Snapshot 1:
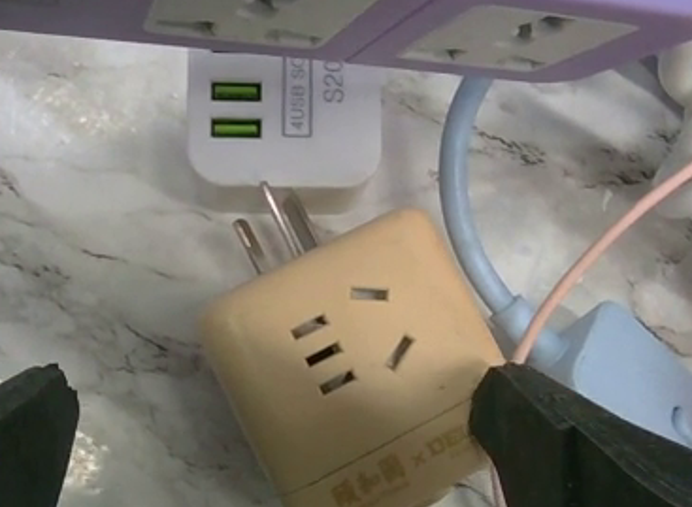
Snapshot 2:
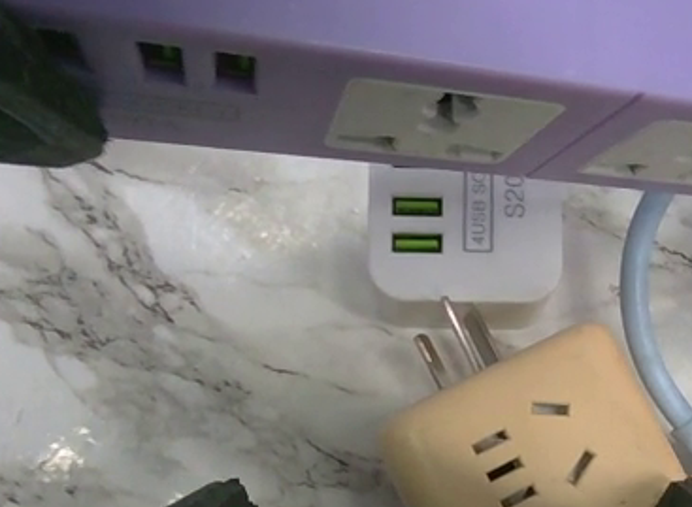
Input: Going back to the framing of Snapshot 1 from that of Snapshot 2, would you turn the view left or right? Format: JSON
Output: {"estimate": "right"}
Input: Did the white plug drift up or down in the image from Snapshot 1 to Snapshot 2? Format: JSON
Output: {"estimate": "down"}
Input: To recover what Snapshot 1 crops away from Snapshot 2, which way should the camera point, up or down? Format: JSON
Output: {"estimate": "up"}
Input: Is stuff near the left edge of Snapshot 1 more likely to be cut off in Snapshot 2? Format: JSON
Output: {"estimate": "no"}
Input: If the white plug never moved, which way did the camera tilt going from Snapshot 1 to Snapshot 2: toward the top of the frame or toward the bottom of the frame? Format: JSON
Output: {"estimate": "toward the top of the frame"}
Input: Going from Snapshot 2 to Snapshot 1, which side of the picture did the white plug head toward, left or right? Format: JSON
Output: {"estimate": "left"}
